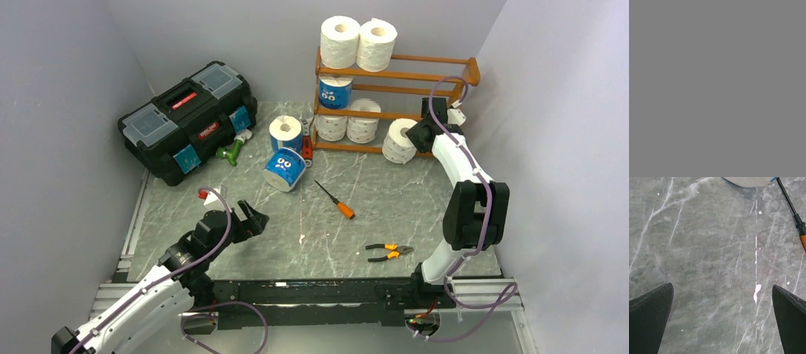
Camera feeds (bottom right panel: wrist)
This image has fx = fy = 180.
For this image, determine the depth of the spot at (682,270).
Approximately 22.5 centimeters.
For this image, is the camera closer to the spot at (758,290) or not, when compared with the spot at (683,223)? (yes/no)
No.
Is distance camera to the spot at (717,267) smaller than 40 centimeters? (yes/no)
Yes.
